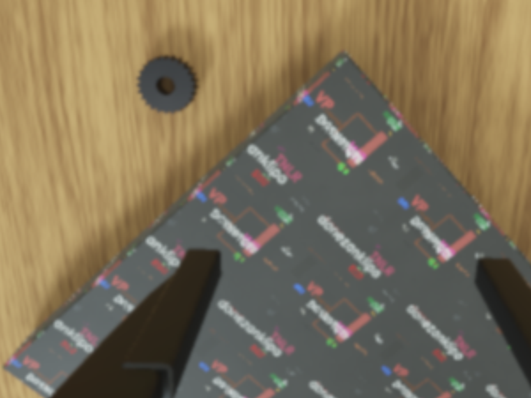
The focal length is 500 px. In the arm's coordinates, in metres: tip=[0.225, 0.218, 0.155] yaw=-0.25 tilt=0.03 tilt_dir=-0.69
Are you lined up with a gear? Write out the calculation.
Gear: at (154, 85)
Spot straight below the gripper: (336, 181)
Gap right in the image ≈ -0.066 m
Gap up in the image ≈ 0.029 m
Image right, in the arm's axes = (cos(yaw), sin(yaw)) = (cos(-0.25), sin(-0.25)) = (0.969, -0.247)
Image up, in the arm's axes = (-sin(yaw), cos(yaw)) = (0.247, 0.969)
Move = gap right × image right + gap up × image up = -0.066 × (0.969, -0.247) + 0.029 × (0.247, 0.969) = (-0.057, 0.044) m
New position = tip + move = (0.225, 0.218) + (-0.057, 0.044) = (0.168, 0.262) m
Distance to move = √((-0.057)² + 0.044²) = 0.072 m
Lined up (within 0.02 m)? 0.072 ≥ 0.02, so no
